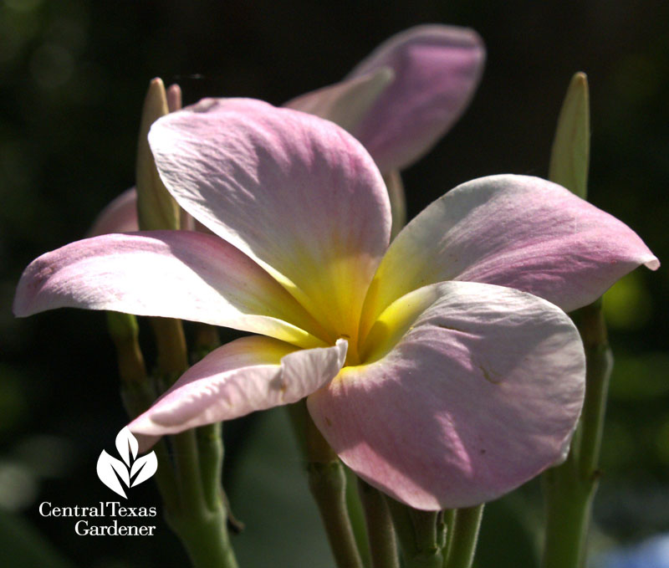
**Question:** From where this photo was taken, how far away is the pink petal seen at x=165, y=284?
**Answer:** 16.6 centimetres

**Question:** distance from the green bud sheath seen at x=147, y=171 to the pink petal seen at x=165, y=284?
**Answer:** 3.6 centimetres

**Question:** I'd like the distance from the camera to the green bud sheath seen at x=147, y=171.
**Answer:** 19.7 centimetres

